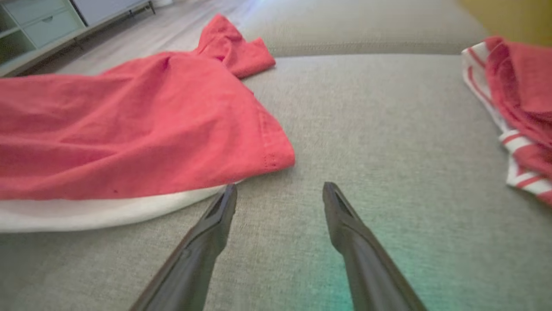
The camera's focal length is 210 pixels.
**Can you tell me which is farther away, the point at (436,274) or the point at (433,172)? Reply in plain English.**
My answer is the point at (433,172).

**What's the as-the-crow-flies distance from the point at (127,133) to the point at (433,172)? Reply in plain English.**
Roughly 21.9 cm.

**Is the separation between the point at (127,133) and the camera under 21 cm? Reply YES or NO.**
YES.

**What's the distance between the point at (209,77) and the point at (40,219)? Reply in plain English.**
14.8 cm

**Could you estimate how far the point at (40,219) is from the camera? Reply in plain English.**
Close to 12.2 cm.

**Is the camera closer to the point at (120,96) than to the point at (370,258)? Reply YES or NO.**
NO.

